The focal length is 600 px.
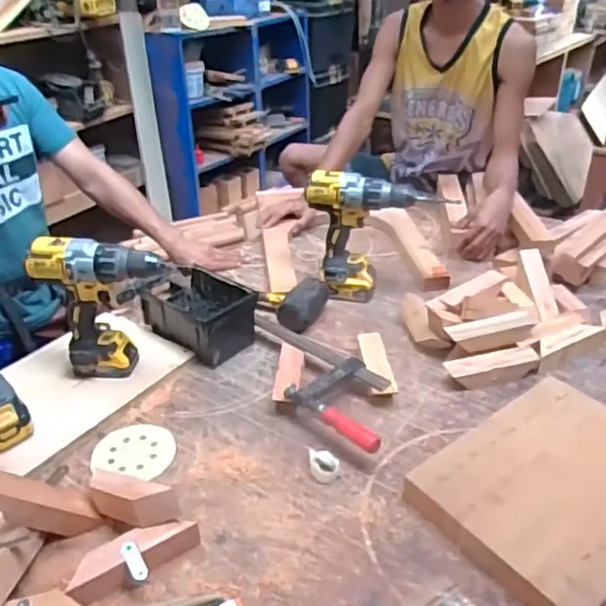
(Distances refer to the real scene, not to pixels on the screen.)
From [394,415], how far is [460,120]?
917 mm

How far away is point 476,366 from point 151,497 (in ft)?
1.845

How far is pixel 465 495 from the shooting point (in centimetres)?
76.5

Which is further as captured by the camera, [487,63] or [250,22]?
[250,22]

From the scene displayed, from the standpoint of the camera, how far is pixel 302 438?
3.026ft

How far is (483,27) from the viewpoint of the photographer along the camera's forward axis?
144.2 centimetres

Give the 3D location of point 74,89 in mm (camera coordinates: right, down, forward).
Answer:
(-734, -687, 1938)

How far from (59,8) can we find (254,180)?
0.992 m

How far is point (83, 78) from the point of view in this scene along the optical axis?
1965 millimetres

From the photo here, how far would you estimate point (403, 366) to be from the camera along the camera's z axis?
3.480 ft

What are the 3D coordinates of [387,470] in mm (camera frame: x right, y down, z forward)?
(121, 239, 860)

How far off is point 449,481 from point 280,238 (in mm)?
793

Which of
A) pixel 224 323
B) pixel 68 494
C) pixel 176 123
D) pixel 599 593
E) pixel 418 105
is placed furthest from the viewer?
pixel 176 123

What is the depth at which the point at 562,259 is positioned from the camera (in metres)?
1.231

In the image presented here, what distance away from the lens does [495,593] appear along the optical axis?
695 mm

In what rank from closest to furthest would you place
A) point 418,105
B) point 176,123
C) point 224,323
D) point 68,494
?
point 68,494
point 224,323
point 418,105
point 176,123

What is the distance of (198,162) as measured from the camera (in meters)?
2.241

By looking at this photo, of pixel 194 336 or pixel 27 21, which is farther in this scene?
pixel 27 21

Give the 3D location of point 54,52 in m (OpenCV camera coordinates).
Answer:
(-0.772, -0.781, 1.876)

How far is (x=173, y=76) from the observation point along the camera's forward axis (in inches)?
80.57

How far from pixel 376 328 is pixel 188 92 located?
1331 mm

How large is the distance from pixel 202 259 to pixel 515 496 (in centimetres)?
83.4

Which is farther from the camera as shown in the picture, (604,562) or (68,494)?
(68,494)
